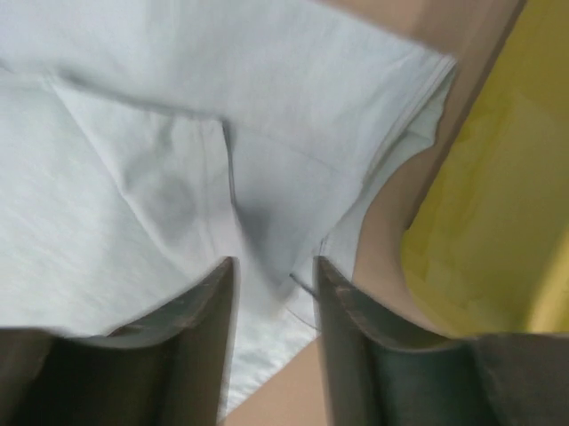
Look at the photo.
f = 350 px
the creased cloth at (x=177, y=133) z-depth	0.257 m
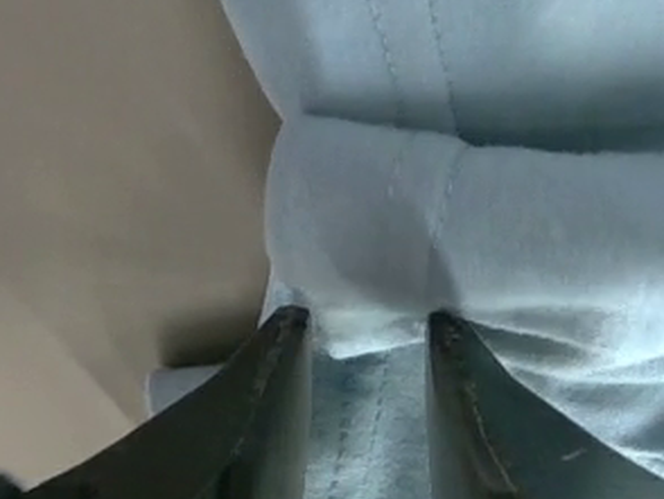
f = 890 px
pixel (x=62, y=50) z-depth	0.116 m
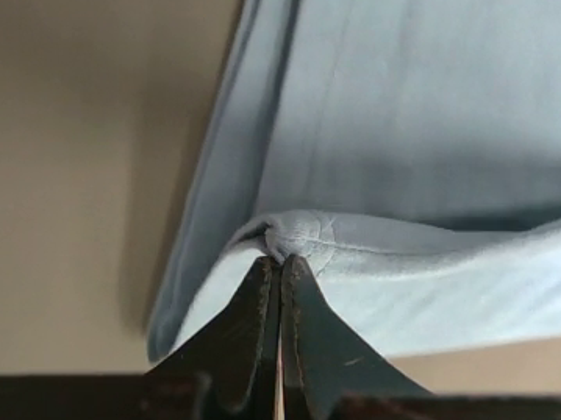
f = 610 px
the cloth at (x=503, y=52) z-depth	0.198 m
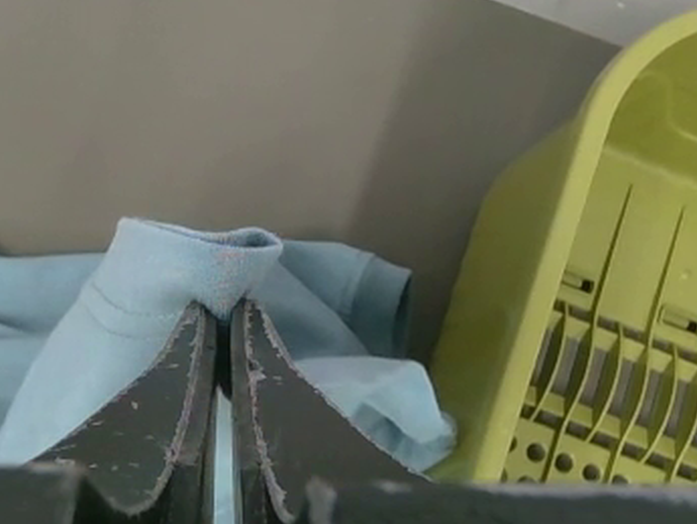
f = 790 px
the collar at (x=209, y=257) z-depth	0.142 m
